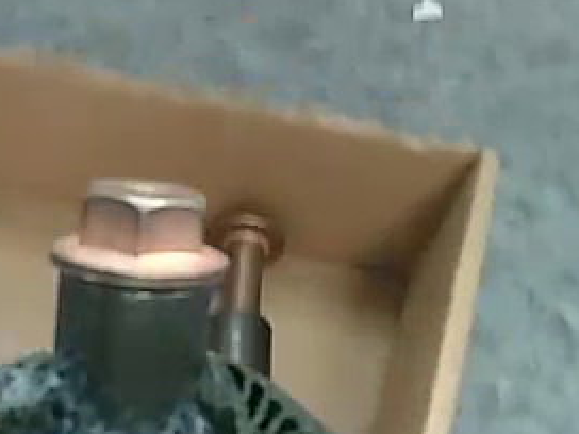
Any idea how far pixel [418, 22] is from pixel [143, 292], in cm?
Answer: about 26.3 cm
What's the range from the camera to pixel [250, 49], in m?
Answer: about 0.336 m
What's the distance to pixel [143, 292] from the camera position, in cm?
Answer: about 10.3 cm
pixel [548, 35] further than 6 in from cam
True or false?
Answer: true
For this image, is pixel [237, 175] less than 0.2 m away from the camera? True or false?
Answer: false
